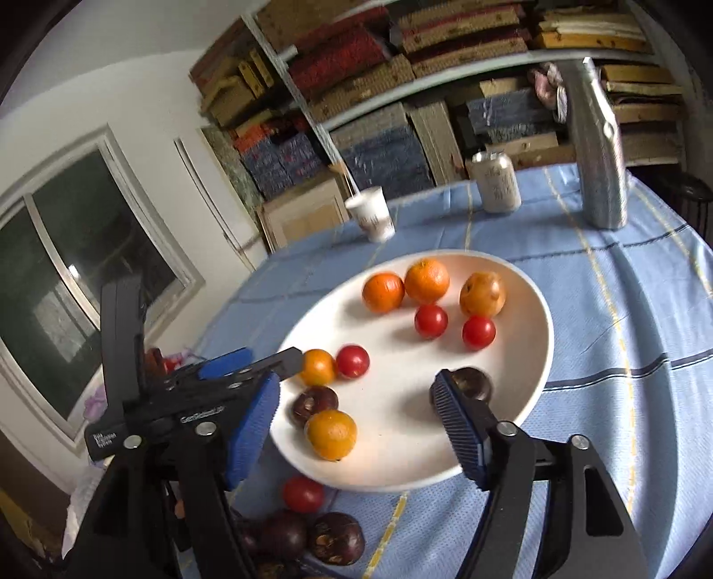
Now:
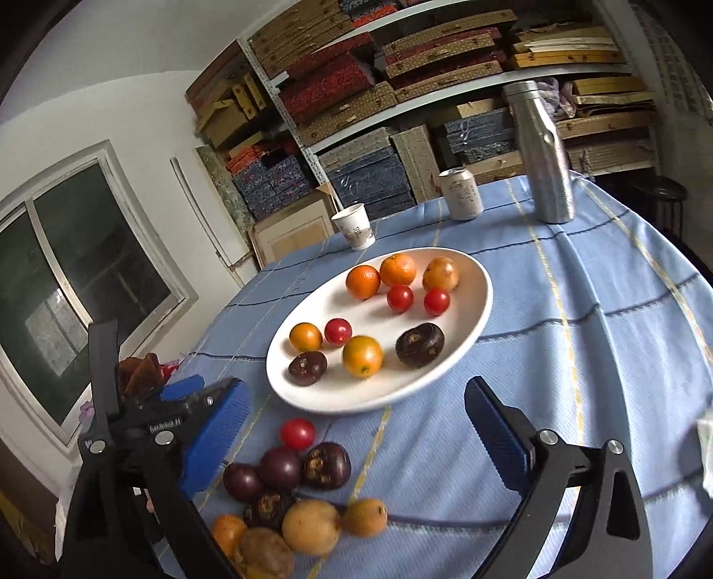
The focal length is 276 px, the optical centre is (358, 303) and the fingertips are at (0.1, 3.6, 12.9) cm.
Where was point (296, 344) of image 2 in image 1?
[302, 375]
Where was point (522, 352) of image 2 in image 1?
[578, 412]
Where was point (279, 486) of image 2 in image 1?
[282, 555]
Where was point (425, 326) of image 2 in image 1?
[472, 372]
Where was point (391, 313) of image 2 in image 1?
[419, 339]
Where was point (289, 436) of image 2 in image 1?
[292, 496]
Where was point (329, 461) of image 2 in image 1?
[339, 541]
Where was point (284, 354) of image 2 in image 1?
[288, 383]
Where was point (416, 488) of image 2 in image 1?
[439, 573]
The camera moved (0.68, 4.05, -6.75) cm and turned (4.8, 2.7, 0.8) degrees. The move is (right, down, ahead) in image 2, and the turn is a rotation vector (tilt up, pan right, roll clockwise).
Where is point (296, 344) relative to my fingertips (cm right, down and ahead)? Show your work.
Match in image 1: (302, 375)
Lens distortion: small
With the camera's turn undone = (302, 375) rotated by (-4.8, -2.7, -0.8) degrees = (288, 402)
Shift in y = 402 - 344 = 58 px
Pixels from centre = 402 - 303 = 99 px
Depth = (focal length * move down - pixels from centre * move ahead) / shift = (276 * 4.05 - 99 * (-6.75)) / 58 = (1117.8 - (-668.25)) / 58 = 1786.05 / 58 = 30.8 cm
Right of the camera: about -7.1 cm
Down from the camera: about 4.7 cm
Offset = (right, down, depth) - fingertips = (-7.1, 4.7, 30.8) - (0.1, 3.6, 12.9) = (-7.2, 1.1, 17.9) cm
Between the fingers? no
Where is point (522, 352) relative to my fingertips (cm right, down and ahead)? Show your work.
Match in image 1: (578, 412)
Lens distortion: too large to triangulate
Depth by eye: about 19.6 cm
Right of the camera: about 13.6 cm
Down from the camera: about 4.1 cm
Offset = (right, down, depth) - fingertips = (13.6, 4.1, 19.6) - (0.1, 3.6, 12.9) = (13.5, 0.5, 6.7) cm
Between the fingers? no
